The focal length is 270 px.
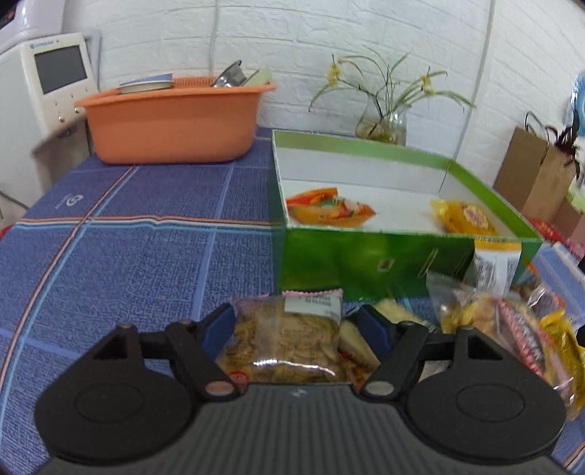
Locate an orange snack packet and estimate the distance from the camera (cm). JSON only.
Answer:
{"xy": [329, 210], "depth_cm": 26.4}

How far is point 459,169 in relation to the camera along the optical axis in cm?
34.3

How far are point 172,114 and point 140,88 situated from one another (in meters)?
0.122

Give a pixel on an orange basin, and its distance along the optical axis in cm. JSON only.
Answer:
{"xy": [171, 121], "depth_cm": 30.3}

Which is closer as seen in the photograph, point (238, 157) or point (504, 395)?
point (504, 395)

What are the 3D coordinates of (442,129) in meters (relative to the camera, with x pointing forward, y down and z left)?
(0.604, -0.298, -0.371)

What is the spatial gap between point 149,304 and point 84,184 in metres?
0.268

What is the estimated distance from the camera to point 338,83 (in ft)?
1.524

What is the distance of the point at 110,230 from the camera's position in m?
0.230

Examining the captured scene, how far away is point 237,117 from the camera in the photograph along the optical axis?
330 millimetres

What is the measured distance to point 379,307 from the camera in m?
0.182

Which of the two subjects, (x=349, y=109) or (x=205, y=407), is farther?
(x=349, y=109)

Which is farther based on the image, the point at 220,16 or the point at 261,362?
the point at 220,16

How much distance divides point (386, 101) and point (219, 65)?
356 mm

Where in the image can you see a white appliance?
[44, 84]

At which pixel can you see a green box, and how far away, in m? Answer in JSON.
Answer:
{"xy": [365, 263], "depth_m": 0.179}

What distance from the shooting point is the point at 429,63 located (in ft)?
1.613

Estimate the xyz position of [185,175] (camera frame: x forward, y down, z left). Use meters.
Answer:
(0.337, -0.090, 0.156)

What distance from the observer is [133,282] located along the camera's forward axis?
185 mm

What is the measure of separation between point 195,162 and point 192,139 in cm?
4.2

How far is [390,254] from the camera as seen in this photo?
0.176m
